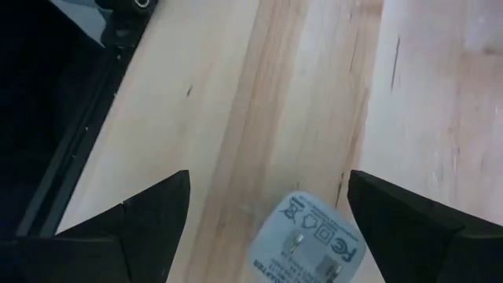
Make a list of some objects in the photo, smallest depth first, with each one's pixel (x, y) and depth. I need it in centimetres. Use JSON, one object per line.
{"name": "white power adapter", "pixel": [304, 240], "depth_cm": 8.5}
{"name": "black case", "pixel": [59, 84], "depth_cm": 15.9}

